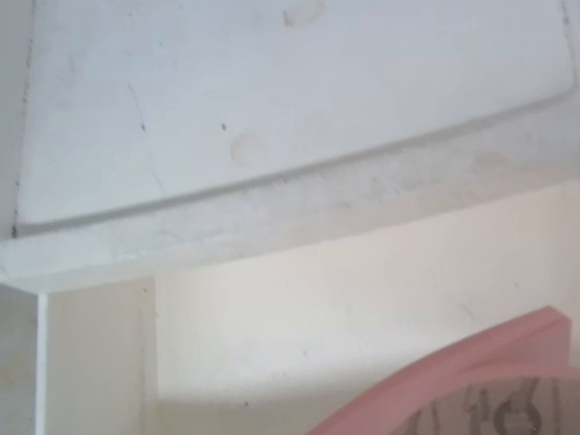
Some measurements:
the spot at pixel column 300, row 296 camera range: 10.8 in
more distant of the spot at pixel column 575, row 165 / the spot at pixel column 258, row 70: the spot at pixel column 258, row 70
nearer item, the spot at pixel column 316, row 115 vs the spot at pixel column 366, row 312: the spot at pixel column 316, row 115
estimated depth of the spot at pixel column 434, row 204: 7.3 in
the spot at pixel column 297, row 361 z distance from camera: 10.5 in
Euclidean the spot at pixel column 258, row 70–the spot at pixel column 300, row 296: 3.9 in
